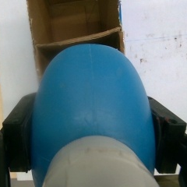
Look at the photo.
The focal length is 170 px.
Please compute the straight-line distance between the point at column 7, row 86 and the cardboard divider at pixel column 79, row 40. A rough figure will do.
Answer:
approximately 0.25 m
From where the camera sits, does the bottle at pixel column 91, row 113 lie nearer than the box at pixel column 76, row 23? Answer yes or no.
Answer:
yes
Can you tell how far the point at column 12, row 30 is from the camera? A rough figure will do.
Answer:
approximately 0.34 m
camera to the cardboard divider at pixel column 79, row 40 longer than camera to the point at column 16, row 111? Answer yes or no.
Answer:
yes
